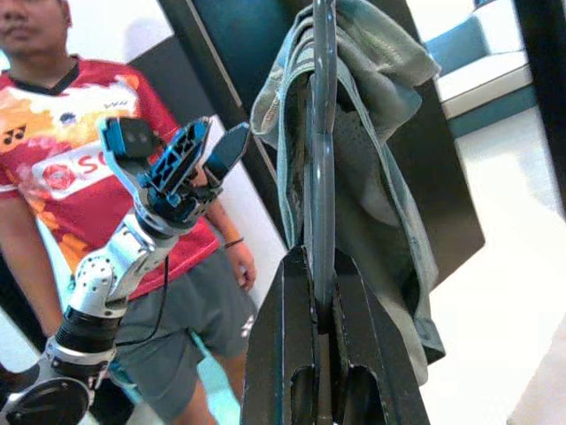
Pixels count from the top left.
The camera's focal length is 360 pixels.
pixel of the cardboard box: not in frame
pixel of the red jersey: (62, 150)
